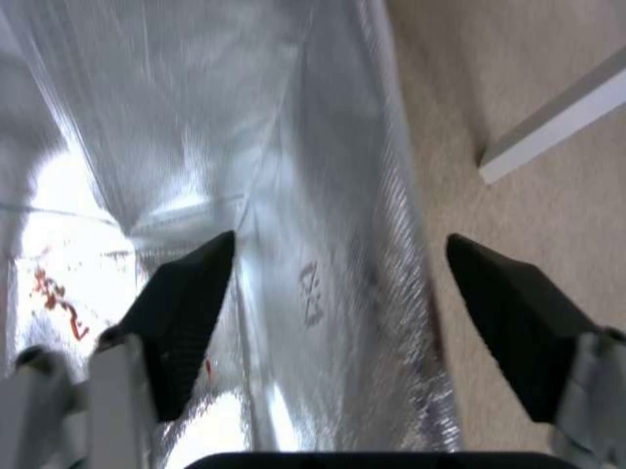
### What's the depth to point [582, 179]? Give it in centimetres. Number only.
66.8

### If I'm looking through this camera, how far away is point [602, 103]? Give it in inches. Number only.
14.8

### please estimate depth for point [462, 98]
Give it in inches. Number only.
23.2

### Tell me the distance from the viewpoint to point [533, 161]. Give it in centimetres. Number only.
61.9

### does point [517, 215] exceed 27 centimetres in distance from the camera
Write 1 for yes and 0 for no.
1

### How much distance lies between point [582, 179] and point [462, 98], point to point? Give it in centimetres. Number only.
32.5

